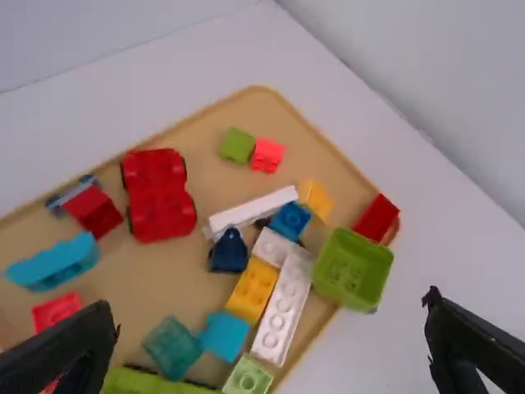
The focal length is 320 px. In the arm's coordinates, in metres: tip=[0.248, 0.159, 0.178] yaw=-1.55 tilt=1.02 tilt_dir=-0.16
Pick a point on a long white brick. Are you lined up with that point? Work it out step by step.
Long white brick: pixel (284, 312)
Spot straight below the gripper: (201, 364)
Error right in the picture ≈ 0.070 m
Error up in the picture ≈ 0.044 m
Picture right, in the arm's axes = (cos(yaw), sin(yaw)) = (cos(-1.55), sin(-1.55)) = (0.021, -1.000)
Picture up, in the arm's axes = (-sin(yaw), cos(yaw)) = (1.000, 0.021)
Move = error right × picture right + error up × picture up = 0.070 × (0.021, -1.000) + 0.044 × (1.000, 0.021) = (0.045, -0.069) m
New position = tip + move = (0.248, 0.159) + (0.045, -0.069) = (0.293, 0.090) m
Distance to move = √(0.045² + (-0.069)²) = 0.082 m
Lined up (within 0.02 m)? 0.082 ≥ 0.02, so no
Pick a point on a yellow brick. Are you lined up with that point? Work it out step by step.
Yellow brick: pixel (252, 288)
Spot straight below the gripper: (201, 364)
Error right in the picture ≈ 0.038 m
Error up in the picture ≈ 0.062 m
Picture right, in the arm's axes = (cos(yaw), sin(yaw)) = (cos(-1.55), sin(-1.55)) = (0.021, -1.000)
Picture up, in the arm's axes = (-sin(yaw), cos(yaw)) = (1.000, 0.021)
Move = error right × picture right + error up × picture up = 0.038 × (0.021, -1.000) + 0.062 × (1.000, 0.021) = (0.063, -0.037) m
New position = tip + move = (0.248, 0.159) + (0.063, -0.037) = (0.311, 0.122) m
Distance to move = √(0.063² + (-0.037)²) = 0.073 m
Lined up (within 0.02 m)? 0.073 ≥ 0.02, so no
